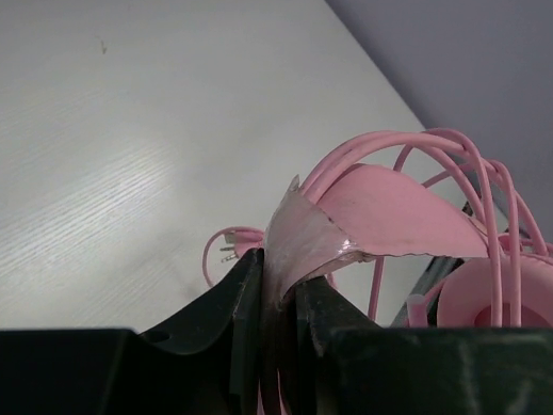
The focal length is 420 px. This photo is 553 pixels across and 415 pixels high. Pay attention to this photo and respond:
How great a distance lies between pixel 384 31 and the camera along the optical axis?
76.6 centimetres

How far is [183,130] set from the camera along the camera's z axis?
1.707 ft

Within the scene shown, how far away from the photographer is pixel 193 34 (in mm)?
587

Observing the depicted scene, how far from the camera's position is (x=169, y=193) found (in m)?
0.48

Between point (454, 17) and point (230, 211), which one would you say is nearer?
point (230, 211)

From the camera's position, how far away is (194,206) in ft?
1.60

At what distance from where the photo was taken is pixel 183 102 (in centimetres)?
53.6

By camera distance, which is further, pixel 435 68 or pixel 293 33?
pixel 435 68

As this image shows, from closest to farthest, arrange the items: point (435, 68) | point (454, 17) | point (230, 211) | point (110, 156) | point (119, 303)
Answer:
1. point (119, 303)
2. point (110, 156)
3. point (230, 211)
4. point (454, 17)
5. point (435, 68)

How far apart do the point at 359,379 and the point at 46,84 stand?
514 mm

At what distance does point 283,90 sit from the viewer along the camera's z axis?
25.03 inches

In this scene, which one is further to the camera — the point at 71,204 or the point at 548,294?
the point at 71,204

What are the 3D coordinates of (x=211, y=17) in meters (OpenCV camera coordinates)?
(-0.095, -0.278, 0.617)

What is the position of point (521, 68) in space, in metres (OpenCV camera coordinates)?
(0.399, -0.226, 0.659)

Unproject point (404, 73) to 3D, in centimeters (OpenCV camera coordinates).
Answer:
(24.3, -25.5, 78.4)

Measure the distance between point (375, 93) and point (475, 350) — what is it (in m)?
0.77

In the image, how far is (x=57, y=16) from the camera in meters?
0.49

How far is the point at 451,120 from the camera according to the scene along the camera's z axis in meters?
0.78

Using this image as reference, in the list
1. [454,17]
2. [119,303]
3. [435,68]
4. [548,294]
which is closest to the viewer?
[548,294]

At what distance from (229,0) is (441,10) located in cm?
35.2

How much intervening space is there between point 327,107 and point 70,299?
1.517 ft

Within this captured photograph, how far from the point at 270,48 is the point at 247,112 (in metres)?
0.14

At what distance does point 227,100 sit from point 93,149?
19.4 centimetres
